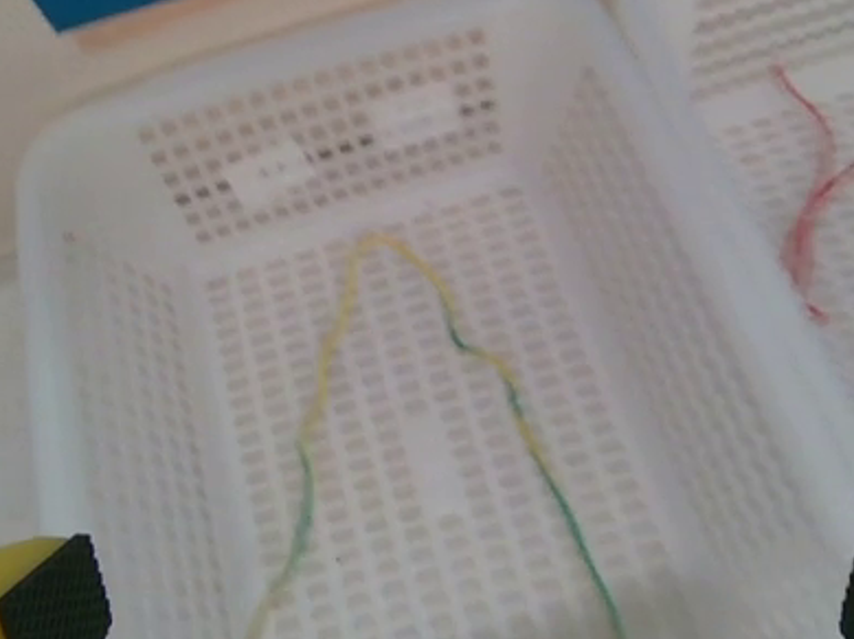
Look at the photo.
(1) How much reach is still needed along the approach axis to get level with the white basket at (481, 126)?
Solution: 35.3 cm
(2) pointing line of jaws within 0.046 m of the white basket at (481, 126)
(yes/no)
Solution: no
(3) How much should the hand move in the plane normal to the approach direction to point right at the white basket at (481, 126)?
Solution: right 0.9 cm and down 5.7 cm
